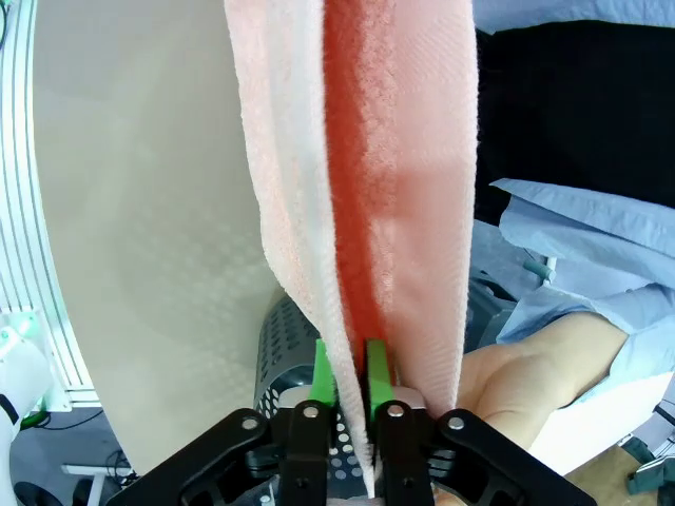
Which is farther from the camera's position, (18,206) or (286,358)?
(18,206)

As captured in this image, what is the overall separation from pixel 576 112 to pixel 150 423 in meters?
0.749

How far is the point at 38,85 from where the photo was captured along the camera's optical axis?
1.151 ft

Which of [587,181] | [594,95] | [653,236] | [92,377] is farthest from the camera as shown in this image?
[92,377]

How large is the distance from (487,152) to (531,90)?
11.5cm

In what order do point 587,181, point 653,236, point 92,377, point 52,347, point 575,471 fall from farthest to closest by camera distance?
point 575,471
point 52,347
point 92,377
point 587,181
point 653,236

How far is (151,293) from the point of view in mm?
479

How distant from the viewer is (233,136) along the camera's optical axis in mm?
447

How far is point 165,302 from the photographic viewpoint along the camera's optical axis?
19.20 inches

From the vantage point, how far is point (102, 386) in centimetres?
49.9

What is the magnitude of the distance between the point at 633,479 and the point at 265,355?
1.579 metres

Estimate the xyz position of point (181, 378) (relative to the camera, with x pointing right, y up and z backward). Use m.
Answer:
(-0.240, -0.182, -0.528)

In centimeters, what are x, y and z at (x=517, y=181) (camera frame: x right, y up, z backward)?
(23.3, 10.1, -45.6)

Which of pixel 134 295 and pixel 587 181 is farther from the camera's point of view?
pixel 134 295

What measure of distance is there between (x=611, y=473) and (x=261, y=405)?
153.4 centimetres

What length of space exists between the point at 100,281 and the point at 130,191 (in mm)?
135

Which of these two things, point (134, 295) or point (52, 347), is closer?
point (134, 295)

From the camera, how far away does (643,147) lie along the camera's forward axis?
0.290m

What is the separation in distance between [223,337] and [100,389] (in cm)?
23.3

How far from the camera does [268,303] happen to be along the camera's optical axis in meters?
0.527

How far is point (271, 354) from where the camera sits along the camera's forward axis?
0.398m

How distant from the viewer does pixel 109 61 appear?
0.373 metres

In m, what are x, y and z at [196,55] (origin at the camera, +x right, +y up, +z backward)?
(-0.177, 0.252, -0.403)
